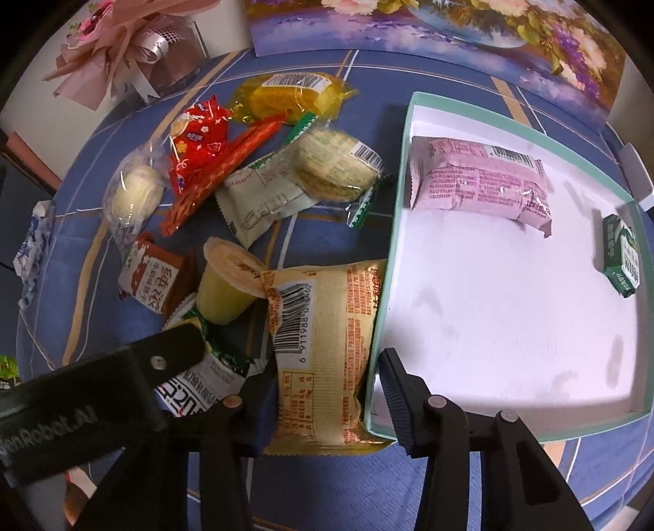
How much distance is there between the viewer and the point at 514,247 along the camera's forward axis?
0.441 ft

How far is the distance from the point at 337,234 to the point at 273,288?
0.181 ft

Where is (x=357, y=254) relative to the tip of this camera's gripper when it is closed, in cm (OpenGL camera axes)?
(1.4, 5.6, -1.7)

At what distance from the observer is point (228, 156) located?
15.0 cm

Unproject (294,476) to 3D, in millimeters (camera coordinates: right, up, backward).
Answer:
(-21, -110, -115)

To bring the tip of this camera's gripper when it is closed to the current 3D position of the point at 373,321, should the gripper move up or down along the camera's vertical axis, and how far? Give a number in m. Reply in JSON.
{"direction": "up", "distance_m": 0.021}

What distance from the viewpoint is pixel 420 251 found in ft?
0.462

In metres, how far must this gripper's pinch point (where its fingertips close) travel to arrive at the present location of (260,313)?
0.049

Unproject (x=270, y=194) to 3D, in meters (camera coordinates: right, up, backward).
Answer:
(-0.037, 0.058, -0.145)

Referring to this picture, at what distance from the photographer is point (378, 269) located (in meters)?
0.119

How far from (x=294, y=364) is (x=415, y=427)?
0.056 metres

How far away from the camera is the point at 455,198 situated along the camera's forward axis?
0.126 meters

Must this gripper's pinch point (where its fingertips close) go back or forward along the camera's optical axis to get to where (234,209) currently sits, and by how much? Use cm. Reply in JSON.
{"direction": "forward", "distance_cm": 2.4}

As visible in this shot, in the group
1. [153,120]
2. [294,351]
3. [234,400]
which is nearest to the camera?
[234,400]

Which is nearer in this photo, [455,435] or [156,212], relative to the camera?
[455,435]

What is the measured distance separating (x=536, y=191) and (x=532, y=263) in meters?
0.050

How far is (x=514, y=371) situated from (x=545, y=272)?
0.073 m

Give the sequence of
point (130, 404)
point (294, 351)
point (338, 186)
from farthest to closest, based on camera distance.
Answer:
point (338, 186) → point (294, 351) → point (130, 404)

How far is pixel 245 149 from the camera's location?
0.488 feet

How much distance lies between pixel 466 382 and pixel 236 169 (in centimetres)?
21.1

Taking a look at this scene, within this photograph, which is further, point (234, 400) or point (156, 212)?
point (156, 212)

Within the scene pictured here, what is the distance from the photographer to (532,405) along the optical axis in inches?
4.19

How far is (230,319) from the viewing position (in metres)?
0.130

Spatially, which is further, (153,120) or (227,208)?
(153,120)

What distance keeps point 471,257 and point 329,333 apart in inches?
3.89

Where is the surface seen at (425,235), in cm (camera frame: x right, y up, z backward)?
(5.7, 3.2, -14.3)

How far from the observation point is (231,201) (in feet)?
0.501
